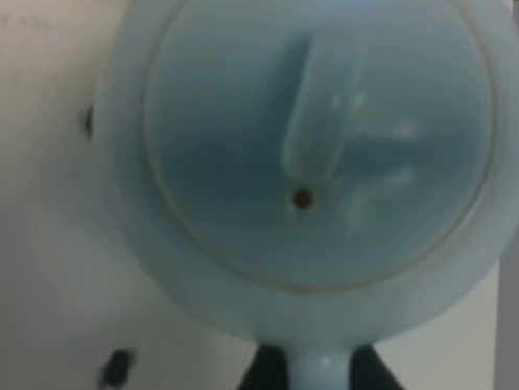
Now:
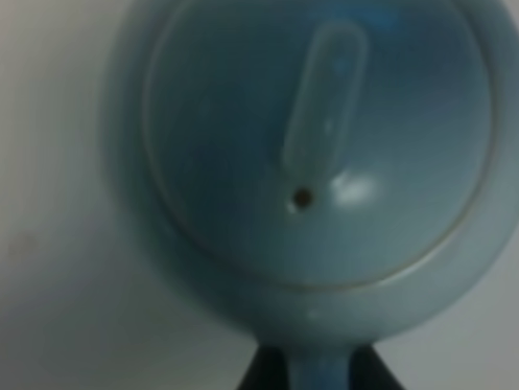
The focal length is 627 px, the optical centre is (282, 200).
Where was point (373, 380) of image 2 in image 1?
on the gripper
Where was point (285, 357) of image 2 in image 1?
on the gripper
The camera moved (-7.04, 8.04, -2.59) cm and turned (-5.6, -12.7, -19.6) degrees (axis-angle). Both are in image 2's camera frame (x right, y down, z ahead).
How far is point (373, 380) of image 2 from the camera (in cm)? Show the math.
Match in image 1: it moves with the camera, so can't triangulate
Depth ~ 10.0 cm
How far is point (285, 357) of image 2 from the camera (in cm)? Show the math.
Match in image 1: it moves with the camera, so can't triangulate
Depth ~ 11.0 cm
